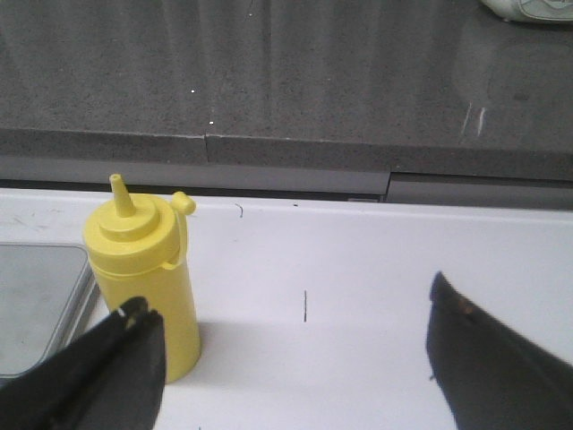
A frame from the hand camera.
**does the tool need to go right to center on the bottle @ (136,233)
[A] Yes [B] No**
B

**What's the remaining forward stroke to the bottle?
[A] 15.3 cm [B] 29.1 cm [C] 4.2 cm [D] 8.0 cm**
A

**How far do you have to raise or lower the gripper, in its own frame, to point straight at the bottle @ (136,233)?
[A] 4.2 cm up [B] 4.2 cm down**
B

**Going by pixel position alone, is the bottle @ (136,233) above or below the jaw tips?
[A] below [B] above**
B

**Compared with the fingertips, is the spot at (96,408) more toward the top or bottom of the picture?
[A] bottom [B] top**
A

